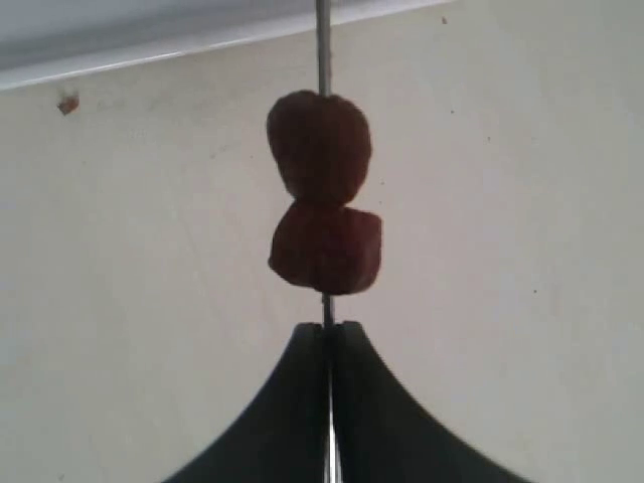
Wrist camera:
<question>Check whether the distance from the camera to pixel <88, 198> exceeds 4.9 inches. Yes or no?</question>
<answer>Yes</answer>
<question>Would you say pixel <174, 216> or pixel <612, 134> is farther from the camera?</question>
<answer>pixel <612, 134></answer>
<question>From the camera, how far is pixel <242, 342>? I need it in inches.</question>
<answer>8.0</answer>
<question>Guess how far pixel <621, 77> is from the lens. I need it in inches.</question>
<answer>9.6</answer>
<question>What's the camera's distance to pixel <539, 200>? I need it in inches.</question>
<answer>9.1</answer>
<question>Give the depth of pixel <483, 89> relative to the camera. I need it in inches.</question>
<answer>9.1</answer>
